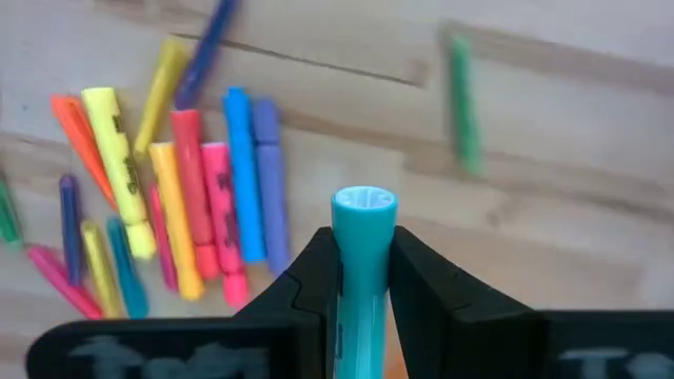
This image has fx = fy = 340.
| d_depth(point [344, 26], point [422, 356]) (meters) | 0.138 |
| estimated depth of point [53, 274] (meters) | 0.266 |
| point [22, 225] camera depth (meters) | 0.261 |
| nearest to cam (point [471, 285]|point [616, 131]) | point [471, 285] |
